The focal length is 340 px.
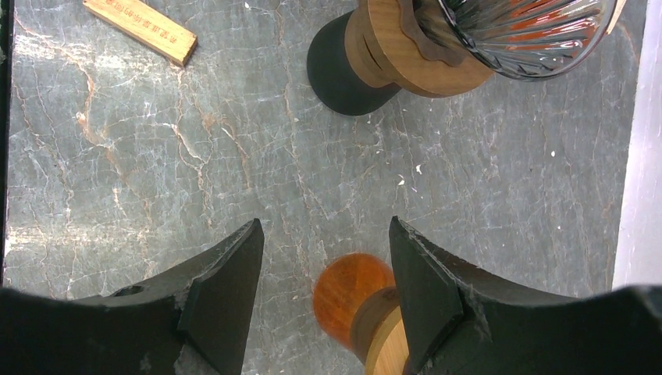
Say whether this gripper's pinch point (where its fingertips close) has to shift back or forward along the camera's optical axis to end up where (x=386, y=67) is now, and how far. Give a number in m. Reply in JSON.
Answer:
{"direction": "forward", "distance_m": 0.041}

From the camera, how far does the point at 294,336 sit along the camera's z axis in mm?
328

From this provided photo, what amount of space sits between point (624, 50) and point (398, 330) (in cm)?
52.5

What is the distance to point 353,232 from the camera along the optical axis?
34.1 centimetres

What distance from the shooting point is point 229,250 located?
0.342ft

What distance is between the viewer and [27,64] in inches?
9.63

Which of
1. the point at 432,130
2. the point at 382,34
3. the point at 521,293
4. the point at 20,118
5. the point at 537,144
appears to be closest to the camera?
the point at 521,293

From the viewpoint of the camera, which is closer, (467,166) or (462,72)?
(462,72)

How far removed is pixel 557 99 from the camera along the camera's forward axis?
0.425 m

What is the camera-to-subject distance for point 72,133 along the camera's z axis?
25.7 centimetres

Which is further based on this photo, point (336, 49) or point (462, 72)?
point (336, 49)

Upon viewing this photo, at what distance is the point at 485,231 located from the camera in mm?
400

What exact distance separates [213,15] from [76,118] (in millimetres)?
136

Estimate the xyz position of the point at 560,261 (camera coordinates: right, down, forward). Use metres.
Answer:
(0.308, 0.097, 0.447)

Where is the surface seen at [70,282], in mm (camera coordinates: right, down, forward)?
(-203, 74, 263)

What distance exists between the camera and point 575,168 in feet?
1.460

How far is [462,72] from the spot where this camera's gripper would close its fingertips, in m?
0.129

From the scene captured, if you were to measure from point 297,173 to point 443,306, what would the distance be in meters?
0.248

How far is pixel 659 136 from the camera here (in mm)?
475

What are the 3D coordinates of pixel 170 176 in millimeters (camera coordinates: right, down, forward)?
(-133, -10, 282)

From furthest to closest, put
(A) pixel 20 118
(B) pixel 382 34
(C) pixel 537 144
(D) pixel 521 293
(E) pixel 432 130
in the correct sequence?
1. (C) pixel 537 144
2. (E) pixel 432 130
3. (A) pixel 20 118
4. (B) pixel 382 34
5. (D) pixel 521 293

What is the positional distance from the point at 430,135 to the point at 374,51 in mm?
195

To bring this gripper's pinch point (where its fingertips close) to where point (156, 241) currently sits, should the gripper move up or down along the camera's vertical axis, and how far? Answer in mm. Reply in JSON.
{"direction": "down", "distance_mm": 27}

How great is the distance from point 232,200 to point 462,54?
0.700 feet

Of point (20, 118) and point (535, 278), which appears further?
point (535, 278)

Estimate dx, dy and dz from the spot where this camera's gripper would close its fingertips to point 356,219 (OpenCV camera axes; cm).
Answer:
(2.9, 1.4, 19.2)

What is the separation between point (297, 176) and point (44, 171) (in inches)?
7.71
